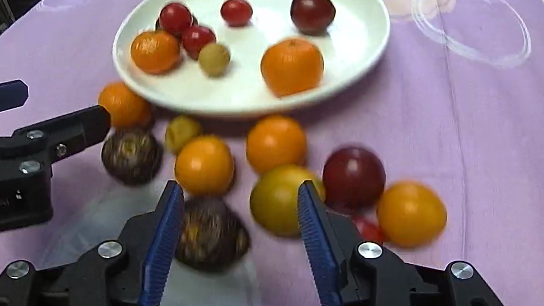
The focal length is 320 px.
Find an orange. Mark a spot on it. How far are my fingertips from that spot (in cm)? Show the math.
Where the fingertips would meet: pixel (244, 196), depth ≈ 12.9 cm
Orange: pixel (293, 64), depth ≈ 21.5 cm
Ahead = object depth − fingertip depth = 21.5 − 12.9 = 8.6 cm
Right of the fingertips ≈ 3.4 cm
Down from the fingertips ≈ -6.6 cm
Straight-line distance = √(ahead² + right² + down²) = √(8.6² + 3.4² + (-6.6)²) = 11.4 cm
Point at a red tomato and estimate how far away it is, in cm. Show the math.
Pixel: (197, 36)
Opposite edges: (185, 50), (207, 28)
Size in the image = √((207 − 185)² + (50 − 28)²) = 31 px
Actual size ≈ 2.7 cm
Distance = focal length × actual size ÷ size in the image = 320 × 2.7 ÷ 31 = 27.9 cm
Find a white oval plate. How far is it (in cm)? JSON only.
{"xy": [354, 43], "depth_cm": 26.9}
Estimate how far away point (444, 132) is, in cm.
19.9
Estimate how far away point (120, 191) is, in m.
0.210
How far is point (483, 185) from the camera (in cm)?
16.3
